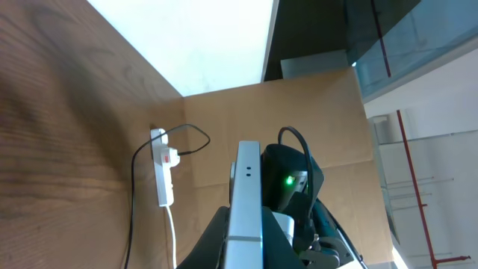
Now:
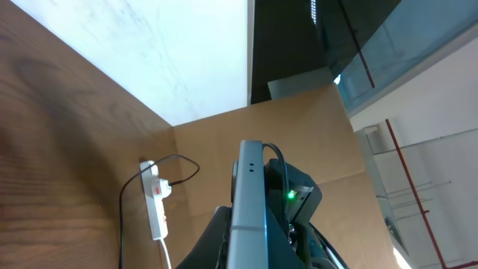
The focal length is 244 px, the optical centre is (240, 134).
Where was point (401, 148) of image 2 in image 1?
[408, 140]
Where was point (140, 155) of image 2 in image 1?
[150, 121]
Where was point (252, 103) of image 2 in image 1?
[266, 80]
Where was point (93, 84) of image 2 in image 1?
[109, 44]
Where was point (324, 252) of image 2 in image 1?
[336, 233]
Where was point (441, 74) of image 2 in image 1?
[465, 67]
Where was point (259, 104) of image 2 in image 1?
[272, 82]
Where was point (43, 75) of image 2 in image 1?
[60, 28]
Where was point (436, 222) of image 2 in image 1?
[432, 216]
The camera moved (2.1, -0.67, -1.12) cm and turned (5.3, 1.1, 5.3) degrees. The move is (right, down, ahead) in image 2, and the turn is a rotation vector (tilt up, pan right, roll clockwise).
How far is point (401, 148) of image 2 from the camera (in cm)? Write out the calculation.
In image 1: (408, 140)
Lens distortion: small
With the camera's turn undone = (408, 140) rotated by (-5.3, -1.1, -5.3) degrees = (403, 147)
Parallax in x = 403 - 401 = 2 px, too small to triangulate
Estimated depth ≈ 311.0 cm
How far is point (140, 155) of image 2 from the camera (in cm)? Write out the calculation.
In image 1: (150, 121)
Lens distortion: small
With the camera's turn undone = (150, 121) rotated by (-5.3, -1.1, -5.3) degrees = (145, 152)
Parallax in x = 145 - 140 = 5 px, too small to triangulate
Estimated depth ≈ 67.6 cm
